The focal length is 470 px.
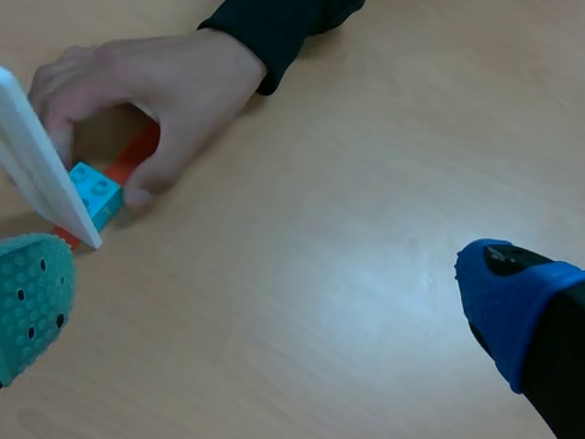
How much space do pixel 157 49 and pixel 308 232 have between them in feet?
0.49

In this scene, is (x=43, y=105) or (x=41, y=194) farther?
(x=43, y=105)

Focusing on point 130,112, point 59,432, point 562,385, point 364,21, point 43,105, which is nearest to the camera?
point 562,385

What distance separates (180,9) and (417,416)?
1.157 feet

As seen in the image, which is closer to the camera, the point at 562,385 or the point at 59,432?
the point at 562,385

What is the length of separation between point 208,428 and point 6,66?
0.29 metres

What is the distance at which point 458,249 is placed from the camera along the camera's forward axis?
0.33 m

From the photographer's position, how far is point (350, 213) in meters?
0.33

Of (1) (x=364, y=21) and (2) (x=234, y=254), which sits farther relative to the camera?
(1) (x=364, y=21)

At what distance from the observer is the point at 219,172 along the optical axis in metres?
0.34

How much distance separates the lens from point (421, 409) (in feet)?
0.94

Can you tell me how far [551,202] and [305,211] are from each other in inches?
7.72

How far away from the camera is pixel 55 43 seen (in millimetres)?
360

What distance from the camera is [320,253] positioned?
12.59 inches

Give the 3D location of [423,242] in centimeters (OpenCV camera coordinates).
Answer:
(9.4, 1.6, 33.3)

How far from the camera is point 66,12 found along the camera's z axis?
1.224ft

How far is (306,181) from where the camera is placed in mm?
341

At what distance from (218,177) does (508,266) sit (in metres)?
0.26

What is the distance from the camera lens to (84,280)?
0.29 meters

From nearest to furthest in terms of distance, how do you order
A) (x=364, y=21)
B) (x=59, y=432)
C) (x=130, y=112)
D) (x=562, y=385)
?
(x=562, y=385)
(x=59, y=432)
(x=130, y=112)
(x=364, y=21)

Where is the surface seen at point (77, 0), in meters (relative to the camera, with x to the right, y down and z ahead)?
(-0.168, -0.170, 0.379)

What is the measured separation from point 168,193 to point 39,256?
0.757ft

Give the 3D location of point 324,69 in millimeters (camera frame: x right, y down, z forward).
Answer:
(26, -120, 383)
